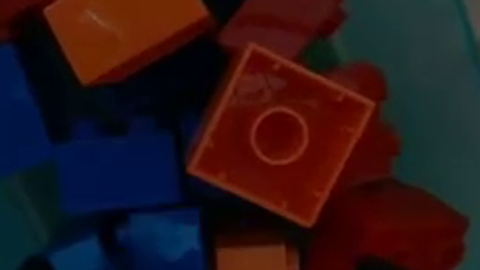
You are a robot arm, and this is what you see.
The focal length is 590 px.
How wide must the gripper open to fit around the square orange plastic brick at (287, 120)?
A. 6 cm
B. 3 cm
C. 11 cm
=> B
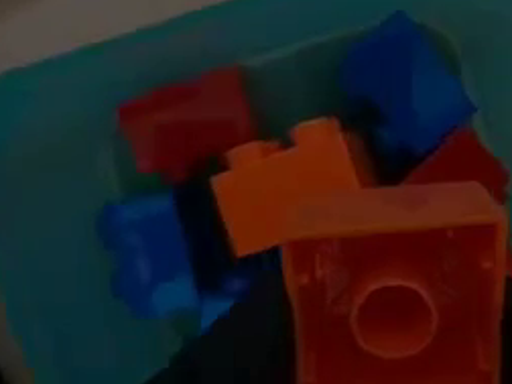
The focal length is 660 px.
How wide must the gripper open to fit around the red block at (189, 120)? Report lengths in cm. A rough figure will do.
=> 2 cm
